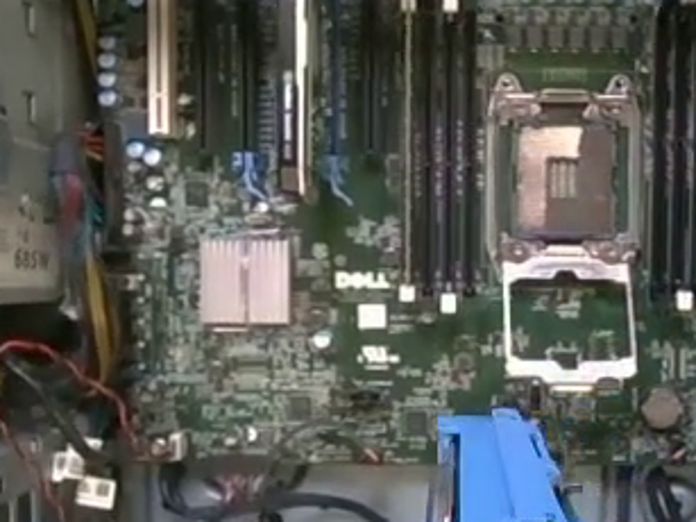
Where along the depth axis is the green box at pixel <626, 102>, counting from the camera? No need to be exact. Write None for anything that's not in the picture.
None
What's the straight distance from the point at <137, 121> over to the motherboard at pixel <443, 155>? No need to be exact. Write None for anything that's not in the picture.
Looks like 15 centimeters.
